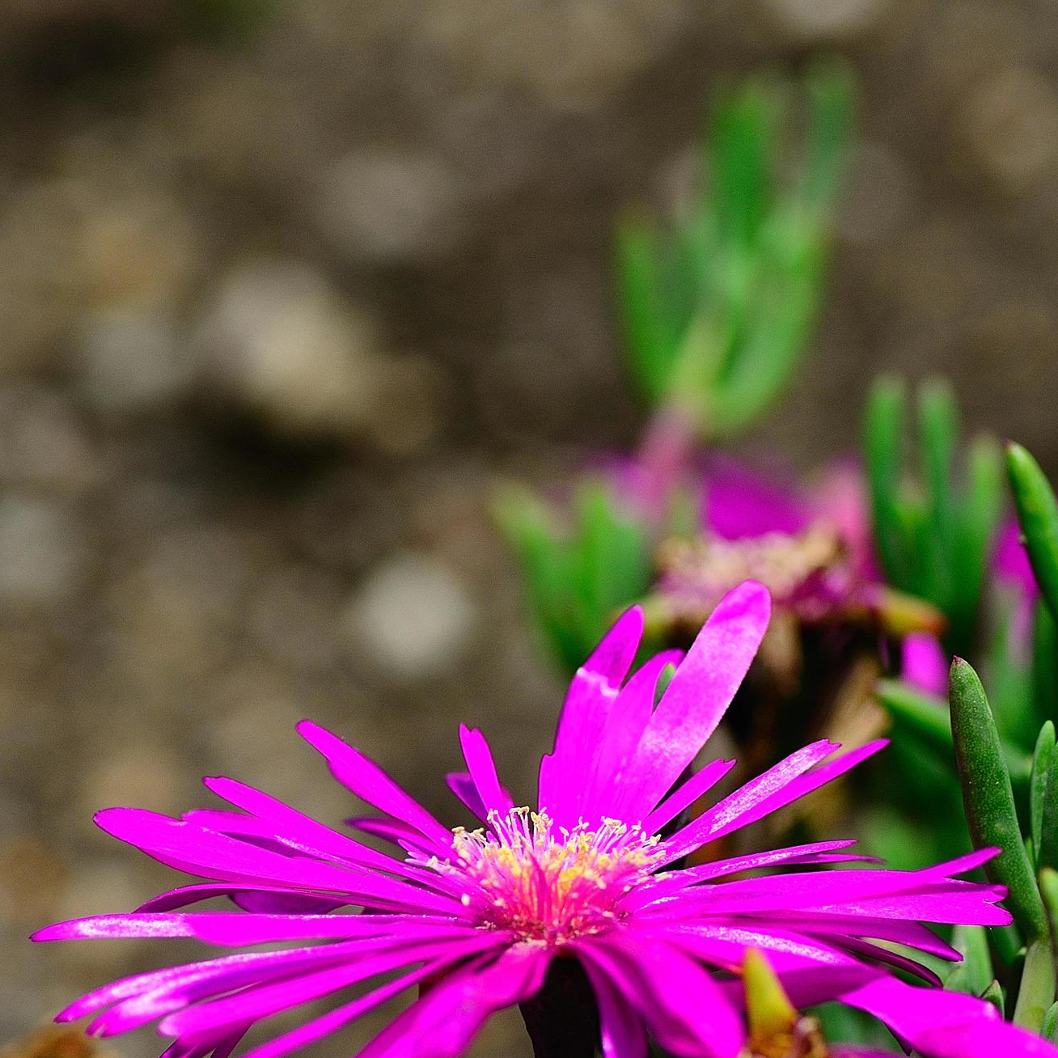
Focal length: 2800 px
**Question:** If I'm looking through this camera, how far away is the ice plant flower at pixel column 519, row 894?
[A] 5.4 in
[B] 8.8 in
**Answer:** A

